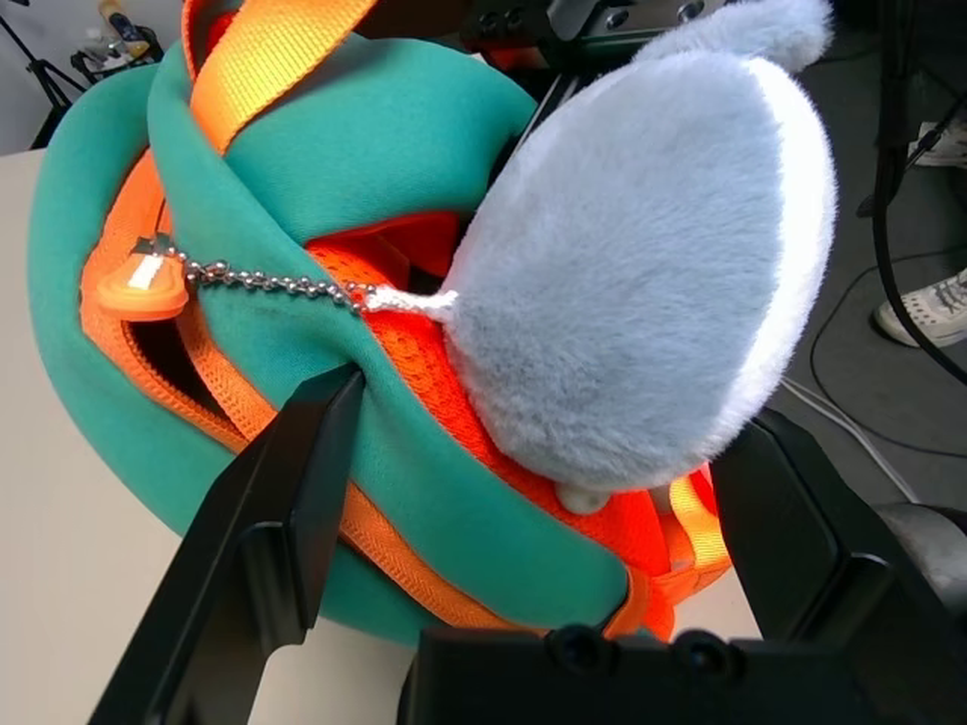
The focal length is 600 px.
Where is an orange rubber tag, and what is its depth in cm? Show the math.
Location: (142, 290)
Endpoints: (97, 286), (185, 286)
Size in pixels = 185 - 97 = 88 px
Actual size ~ 1.6 cm
Depth = focal length * actual size / size in pixels = 600 * 1.6 / 88 = 10.9 cm
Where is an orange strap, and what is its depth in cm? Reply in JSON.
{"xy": [274, 44], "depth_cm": 11.9}
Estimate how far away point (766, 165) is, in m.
0.089
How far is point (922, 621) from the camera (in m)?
0.072
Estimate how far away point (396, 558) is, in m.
0.128
